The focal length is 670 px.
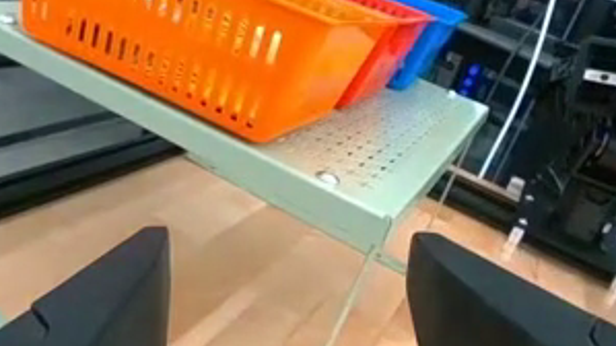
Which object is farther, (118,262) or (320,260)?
(320,260)

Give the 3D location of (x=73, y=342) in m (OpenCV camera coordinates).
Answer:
(-0.024, 0.017, 0.065)

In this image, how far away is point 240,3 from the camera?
0.926 ft

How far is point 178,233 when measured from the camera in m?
0.505

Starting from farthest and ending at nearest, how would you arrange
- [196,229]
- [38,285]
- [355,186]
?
[196,229] > [38,285] > [355,186]

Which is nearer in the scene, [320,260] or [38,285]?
[38,285]

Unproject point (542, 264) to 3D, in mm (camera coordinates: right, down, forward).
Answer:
(250, 98, 763)

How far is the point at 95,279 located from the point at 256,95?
21.7cm

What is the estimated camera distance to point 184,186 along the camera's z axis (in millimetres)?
578

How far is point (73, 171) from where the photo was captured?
52.4 cm

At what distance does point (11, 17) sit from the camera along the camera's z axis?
33.6cm

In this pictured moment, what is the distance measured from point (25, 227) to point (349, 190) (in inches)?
10.27

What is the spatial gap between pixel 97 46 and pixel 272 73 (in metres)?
0.095

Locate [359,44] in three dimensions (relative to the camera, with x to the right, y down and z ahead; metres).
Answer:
(0.024, -0.062, 0.323)

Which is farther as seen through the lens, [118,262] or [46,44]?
[46,44]

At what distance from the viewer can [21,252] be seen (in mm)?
410

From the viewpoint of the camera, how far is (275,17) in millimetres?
278

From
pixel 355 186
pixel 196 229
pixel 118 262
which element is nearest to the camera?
pixel 118 262

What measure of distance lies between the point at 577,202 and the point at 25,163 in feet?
1.861

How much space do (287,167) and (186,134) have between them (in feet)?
0.166

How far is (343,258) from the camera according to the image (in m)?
0.569

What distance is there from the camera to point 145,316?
0.083m

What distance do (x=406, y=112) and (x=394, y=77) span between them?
0.067 meters
